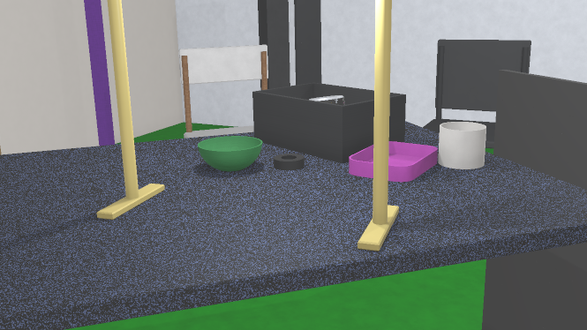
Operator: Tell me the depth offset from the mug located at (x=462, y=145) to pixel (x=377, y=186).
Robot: approximately -31.3 centimeters
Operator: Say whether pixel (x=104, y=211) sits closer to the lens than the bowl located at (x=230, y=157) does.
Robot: yes
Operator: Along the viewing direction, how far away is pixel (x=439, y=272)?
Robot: approximately 243.1 centimeters
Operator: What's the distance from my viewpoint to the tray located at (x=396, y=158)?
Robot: approximately 128.3 centimeters
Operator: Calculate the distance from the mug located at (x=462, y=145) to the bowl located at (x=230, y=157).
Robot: approximately 45.1 centimeters
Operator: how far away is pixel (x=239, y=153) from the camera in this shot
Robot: approximately 118.0 centimeters
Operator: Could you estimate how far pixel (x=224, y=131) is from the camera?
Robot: approximately 288.8 centimeters
